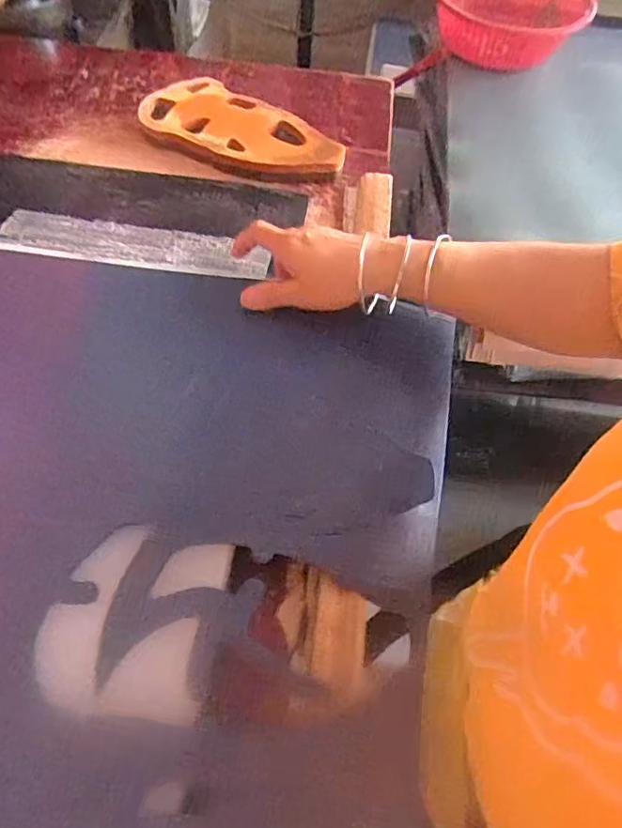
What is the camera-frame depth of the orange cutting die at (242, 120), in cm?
63.1
